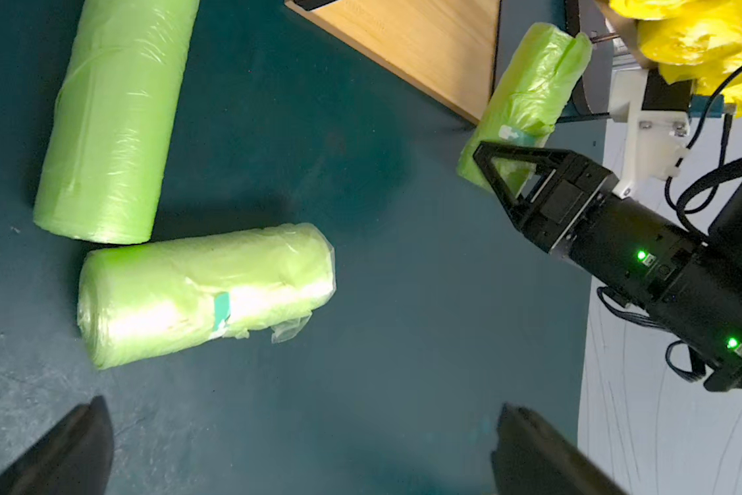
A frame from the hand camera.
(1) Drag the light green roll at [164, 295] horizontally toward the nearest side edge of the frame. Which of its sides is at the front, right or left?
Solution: left
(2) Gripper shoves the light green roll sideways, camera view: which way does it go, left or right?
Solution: left
